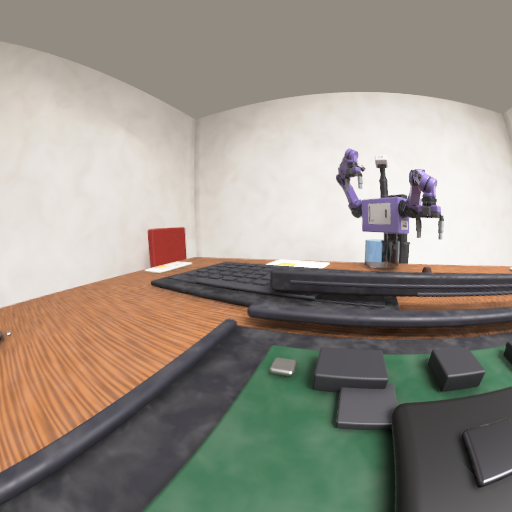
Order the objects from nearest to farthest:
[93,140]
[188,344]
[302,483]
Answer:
[302,483]
[188,344]
[93,140]

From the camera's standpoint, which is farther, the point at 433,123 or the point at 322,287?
the point at 433,123

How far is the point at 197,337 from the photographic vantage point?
39.4cm

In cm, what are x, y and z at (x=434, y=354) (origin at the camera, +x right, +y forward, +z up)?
(21.7, 18.7, -12.0)

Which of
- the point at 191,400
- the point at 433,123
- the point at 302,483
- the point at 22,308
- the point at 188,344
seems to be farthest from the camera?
the point at 433,123

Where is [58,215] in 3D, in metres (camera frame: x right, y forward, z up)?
(-1.646, 1.294, 0.338)

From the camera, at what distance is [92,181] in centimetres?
157.9

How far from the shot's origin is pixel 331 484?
88 millimetres

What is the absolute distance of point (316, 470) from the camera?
0.103 m

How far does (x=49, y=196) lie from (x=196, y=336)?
1.870 meters

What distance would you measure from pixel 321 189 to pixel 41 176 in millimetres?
2848

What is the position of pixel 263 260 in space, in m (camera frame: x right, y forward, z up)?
(0.044, 1.290, -0.026)

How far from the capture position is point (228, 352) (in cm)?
30.7

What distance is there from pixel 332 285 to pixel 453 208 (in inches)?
104.80

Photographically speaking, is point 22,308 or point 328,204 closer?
point 22,308

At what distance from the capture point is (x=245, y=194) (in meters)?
2.809

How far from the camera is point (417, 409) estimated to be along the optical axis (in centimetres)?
11.7

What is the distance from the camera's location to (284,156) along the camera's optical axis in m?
2.547

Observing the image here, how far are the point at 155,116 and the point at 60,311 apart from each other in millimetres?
2666

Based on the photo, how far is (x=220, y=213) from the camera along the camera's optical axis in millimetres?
2983

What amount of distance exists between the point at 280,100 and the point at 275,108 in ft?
0.468

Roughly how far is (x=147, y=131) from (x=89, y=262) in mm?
1635

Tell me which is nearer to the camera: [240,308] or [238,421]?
[238,421]
